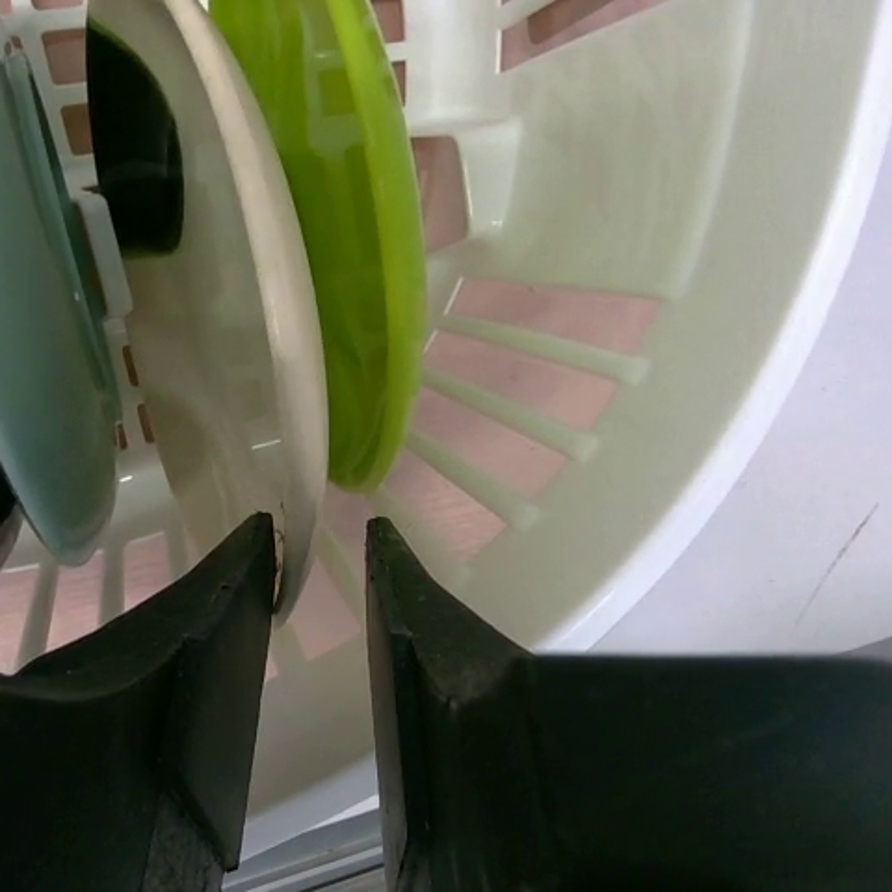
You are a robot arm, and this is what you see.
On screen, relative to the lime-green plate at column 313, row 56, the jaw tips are lower.
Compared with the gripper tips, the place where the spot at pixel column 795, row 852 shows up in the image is lower.
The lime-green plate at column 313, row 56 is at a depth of 128 millimeters.
